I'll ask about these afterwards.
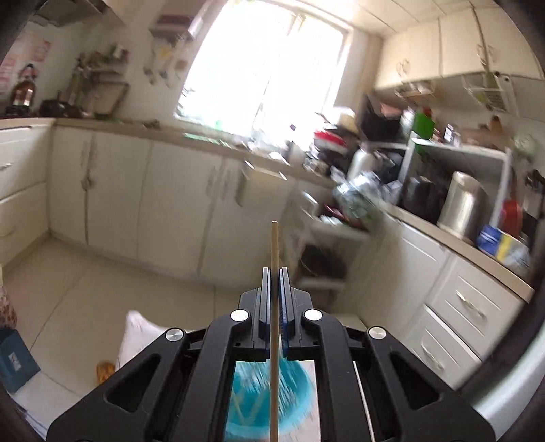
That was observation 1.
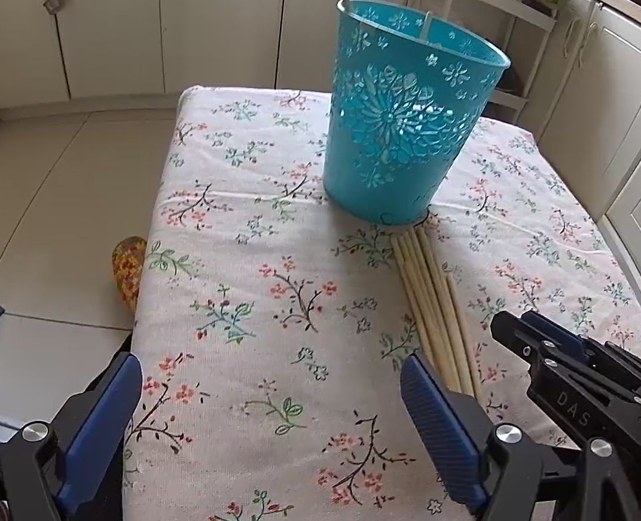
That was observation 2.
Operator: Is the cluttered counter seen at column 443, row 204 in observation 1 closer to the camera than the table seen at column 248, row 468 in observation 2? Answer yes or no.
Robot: no
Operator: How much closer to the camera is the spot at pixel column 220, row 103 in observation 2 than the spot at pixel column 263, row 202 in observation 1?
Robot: 0.515 m
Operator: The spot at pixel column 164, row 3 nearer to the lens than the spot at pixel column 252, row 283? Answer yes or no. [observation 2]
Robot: no
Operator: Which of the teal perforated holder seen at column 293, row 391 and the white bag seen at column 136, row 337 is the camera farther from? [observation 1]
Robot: the white bag
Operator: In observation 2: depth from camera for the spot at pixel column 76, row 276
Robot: 0.670 m
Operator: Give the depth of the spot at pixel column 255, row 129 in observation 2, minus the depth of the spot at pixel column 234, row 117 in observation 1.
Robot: -1.008 m
